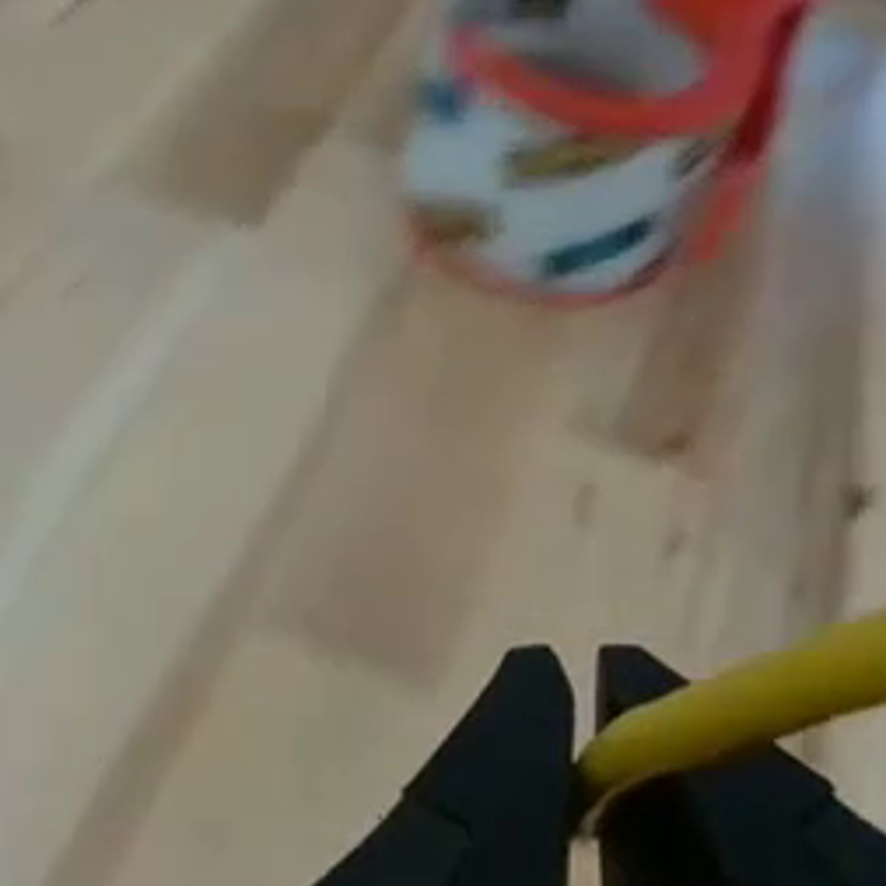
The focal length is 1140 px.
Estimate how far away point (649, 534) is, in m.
0.267
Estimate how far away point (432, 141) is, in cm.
28.9
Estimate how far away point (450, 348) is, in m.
0.289
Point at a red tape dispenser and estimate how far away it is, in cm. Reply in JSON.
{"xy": [597, 99], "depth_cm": 26.8}
